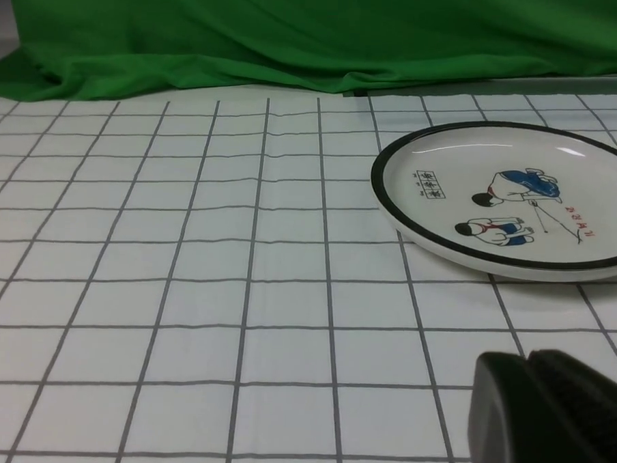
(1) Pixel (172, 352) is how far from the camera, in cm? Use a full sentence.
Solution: Seen from the camera, pixel (172, 352) lies at a depth of 30.6 cm.
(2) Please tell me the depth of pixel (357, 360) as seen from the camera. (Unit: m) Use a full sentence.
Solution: From the lens, pixel (357, 360) is about 0.302 m away.
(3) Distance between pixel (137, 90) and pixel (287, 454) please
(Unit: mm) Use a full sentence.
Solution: The real-world distance between pixel (137, 90) and pixel (287, 454) is approximately 421 mm.
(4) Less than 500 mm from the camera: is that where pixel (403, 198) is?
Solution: yes
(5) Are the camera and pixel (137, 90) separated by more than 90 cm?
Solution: no
